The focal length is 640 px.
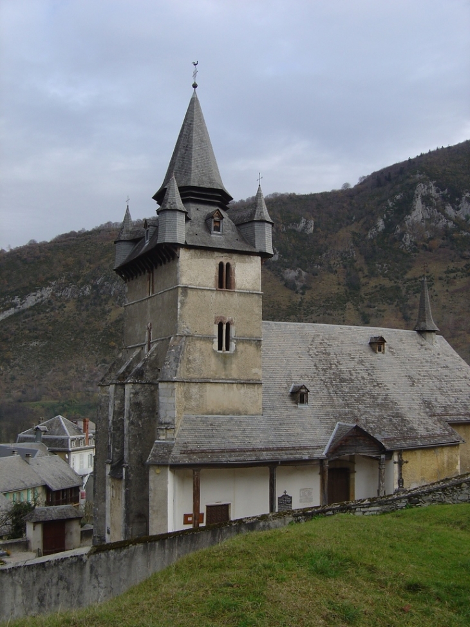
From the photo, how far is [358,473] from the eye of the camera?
93.1ft

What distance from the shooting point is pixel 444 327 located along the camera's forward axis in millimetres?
72750

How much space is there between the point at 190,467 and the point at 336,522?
986 centimetres

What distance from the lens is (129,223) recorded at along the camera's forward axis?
31.5 metres

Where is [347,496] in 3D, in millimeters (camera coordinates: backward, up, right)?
(-28172, -8038, 4939)

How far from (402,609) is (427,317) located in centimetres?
2716

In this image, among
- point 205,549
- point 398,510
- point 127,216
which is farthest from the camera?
point 127,216

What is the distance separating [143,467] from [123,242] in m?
11.1

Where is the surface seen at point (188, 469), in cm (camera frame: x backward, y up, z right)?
(-2417, -588, -174)

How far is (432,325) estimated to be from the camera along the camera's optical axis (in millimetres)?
35188

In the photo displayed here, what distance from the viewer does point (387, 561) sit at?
1156cm

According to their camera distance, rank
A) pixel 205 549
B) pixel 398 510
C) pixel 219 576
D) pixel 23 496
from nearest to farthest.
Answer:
pixel 219 576, pixel 205 549, pixel 398 510, pixel 23 496

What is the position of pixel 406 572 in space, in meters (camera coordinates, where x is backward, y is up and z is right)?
(-11.06, -4.47, 2.96)

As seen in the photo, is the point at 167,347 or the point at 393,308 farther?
the point at 393,308

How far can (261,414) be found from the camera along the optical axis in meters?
26.9

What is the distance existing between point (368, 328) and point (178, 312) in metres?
12.2

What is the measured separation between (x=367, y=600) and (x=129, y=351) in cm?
2154

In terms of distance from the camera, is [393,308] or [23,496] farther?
[393,308]

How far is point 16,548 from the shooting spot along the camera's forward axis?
31750mm

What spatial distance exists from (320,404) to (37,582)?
14798 millimetres

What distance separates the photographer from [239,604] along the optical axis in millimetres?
9859

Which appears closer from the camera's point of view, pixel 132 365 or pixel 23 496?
pixel 132 365

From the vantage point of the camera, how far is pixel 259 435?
25.9m
